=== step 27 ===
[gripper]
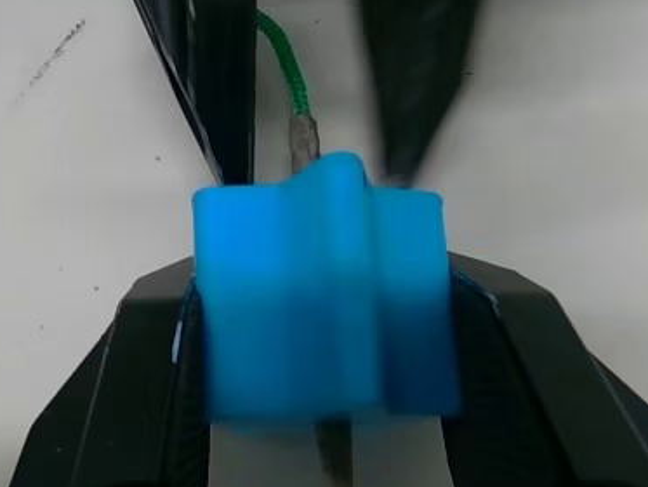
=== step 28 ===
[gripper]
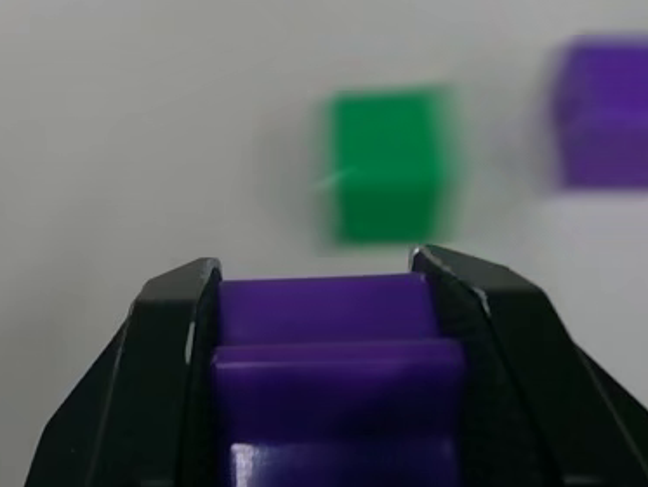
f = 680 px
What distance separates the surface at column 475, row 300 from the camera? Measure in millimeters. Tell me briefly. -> I'd say 74 mm.
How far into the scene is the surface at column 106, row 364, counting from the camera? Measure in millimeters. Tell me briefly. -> It's 66 mm away.
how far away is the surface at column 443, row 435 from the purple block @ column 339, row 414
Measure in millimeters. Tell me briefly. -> Roughly 12 mm.
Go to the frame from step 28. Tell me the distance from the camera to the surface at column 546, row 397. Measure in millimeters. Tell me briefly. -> I'd say 64 mm.
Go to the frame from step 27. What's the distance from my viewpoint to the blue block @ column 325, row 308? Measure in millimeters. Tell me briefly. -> The blue block @ column 325, row 308 sits about 75 mm away.
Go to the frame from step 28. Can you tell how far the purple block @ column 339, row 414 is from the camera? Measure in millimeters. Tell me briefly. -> I'd estimate 73 mm.
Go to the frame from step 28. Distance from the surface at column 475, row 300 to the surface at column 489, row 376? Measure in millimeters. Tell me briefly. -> Approximately 9 mm.
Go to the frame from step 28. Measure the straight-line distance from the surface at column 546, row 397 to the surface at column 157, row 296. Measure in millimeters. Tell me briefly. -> 40 mm or so.
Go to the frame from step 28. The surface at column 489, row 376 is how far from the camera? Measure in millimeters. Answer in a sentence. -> The camera is 69 mm from the surface at column 489, row 376.
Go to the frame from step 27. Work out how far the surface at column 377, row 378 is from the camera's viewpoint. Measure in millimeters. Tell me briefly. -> 73 mm, roughly.
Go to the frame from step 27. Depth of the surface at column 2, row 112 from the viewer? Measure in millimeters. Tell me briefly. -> Estimated at 109 mm.
